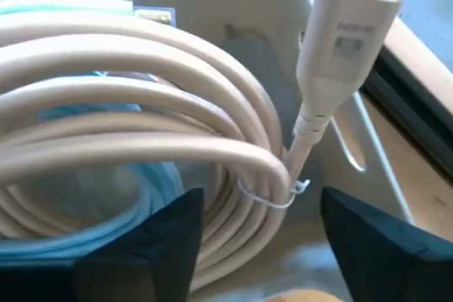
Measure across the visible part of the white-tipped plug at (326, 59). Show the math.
True size ≈ 2.2 cm
Endpoints: (301, 48), (365, 77)
Size in pixels = √((365 − 301)² + (77 − 48)²) = 70 px
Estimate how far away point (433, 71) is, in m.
0.143
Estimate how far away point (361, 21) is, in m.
0.071
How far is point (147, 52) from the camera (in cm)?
7.1
